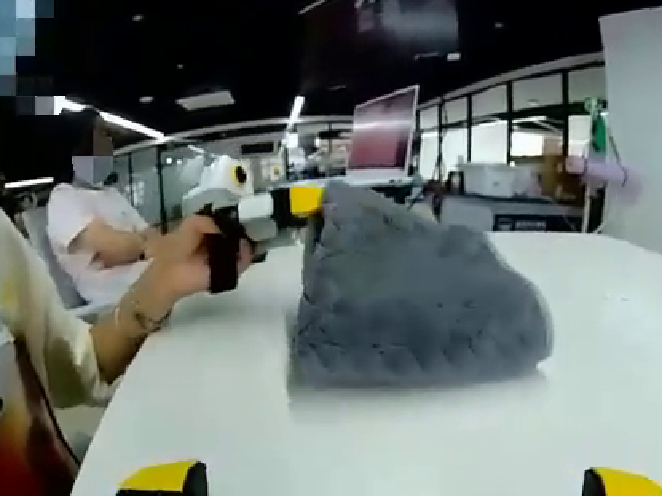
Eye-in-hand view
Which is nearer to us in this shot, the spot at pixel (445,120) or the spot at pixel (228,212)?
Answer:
the spot at pixel (228,212)
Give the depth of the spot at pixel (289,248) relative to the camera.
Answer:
around 705 mm
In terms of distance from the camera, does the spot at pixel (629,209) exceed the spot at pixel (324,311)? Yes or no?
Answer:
yes
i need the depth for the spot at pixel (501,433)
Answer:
around 156 mm
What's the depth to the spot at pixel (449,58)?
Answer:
around 644 mm
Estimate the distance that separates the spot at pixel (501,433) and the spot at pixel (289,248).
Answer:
around 589 mm
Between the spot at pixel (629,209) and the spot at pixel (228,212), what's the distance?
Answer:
around 2814 mm
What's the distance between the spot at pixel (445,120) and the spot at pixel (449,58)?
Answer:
around 5453 mm
